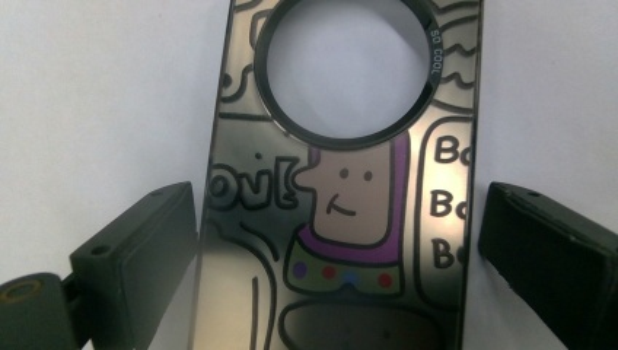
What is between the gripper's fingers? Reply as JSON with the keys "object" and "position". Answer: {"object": "shiny phone case with a cartoon design", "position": "between the two fingers"}
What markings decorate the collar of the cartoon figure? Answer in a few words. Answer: Colored dots
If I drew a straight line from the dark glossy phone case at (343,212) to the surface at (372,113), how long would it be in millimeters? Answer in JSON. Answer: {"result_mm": 34}
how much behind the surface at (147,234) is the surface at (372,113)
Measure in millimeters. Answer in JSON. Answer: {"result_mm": 37}
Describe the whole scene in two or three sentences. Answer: A shiny, flat item with a cartoon drawing and a large round opening near its top lies on a plain pale surface. Two dark gripper fingers reach in from the left and right, one on each side of it.
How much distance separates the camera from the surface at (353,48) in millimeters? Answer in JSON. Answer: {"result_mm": 105}
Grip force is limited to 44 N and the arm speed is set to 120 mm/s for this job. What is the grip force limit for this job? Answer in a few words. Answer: 44 N
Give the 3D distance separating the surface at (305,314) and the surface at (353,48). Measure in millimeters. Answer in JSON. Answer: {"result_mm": 85}
